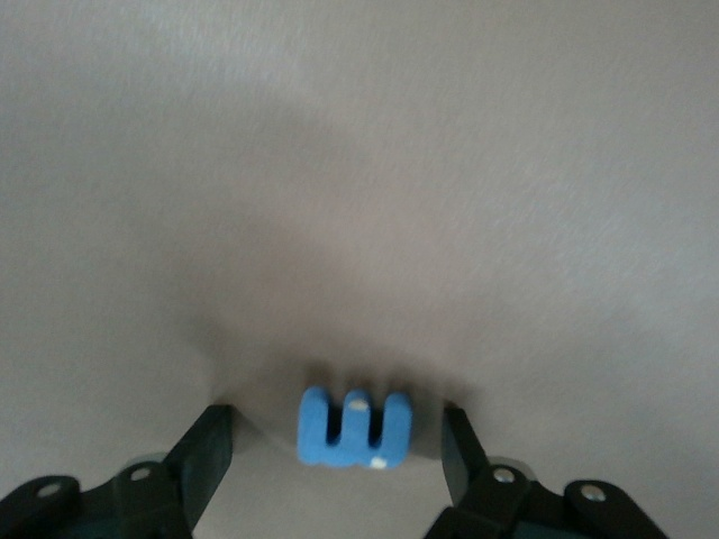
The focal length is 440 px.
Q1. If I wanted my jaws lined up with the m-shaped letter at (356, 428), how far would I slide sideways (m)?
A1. Right by 0.008m.

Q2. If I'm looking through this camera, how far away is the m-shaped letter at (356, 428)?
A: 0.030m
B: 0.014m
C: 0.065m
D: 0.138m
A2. D

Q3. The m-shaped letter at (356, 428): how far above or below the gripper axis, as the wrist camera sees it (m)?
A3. Up by 0.015m.

